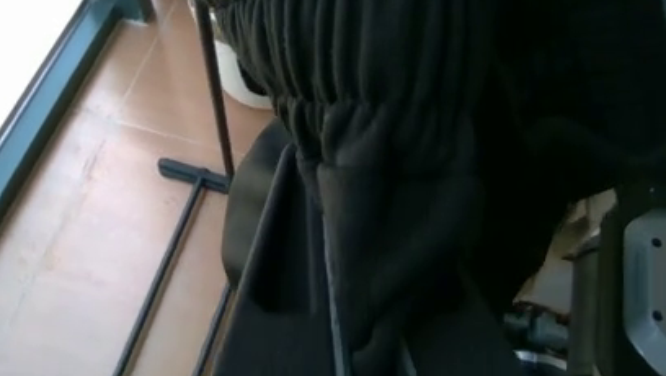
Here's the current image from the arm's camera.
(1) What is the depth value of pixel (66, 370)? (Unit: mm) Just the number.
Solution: 1131
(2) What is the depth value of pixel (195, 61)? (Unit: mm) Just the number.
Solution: 1508
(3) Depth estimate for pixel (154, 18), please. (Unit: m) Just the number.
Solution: 1.574
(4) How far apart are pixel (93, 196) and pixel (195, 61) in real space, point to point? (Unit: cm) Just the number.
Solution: 48.8
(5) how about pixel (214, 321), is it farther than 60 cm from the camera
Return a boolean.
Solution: true
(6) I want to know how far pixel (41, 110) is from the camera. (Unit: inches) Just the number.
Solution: 53.1
